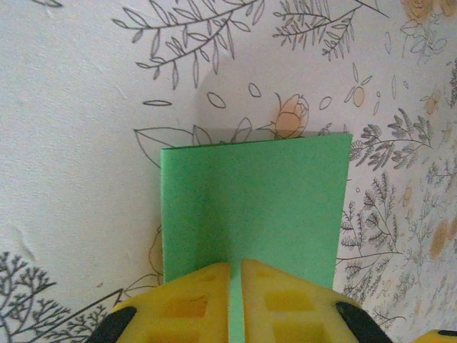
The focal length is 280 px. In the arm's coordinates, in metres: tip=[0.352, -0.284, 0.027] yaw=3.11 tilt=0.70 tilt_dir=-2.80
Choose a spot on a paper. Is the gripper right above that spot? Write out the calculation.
Paper: pixel (260, 200)
Spot straight below the gripper: (222, 264)
Gap right in the picture ≈ 0.017 m
Gap up in the picture ≈ 0.021 m
Picture right, in the arm's axes = (cos(yaw), sin(yaw)) = (cos(3.11), sin(3.11)) = (-1.000, 0.032)
Picture up, in the arm's axes = (-sin(yaw), cos(yaw)) = (-0.032, -1.000)
Move = gap right × picture right + gap up × picture up = 0.017 × (-1.000, 0.032) + 0.021 × (-0.032, -1.000) = (-0.018, -0.020) m
New position = tip + move = (0.352, -0.284) + (-0.018, -0.020) = (0.334, -0.304) m
Length of the move = √((-0.018)² + (-0.020)²) = 0.027 m
Lined up (within 0.02 m)? 0.027 ≥ 0.02, so no
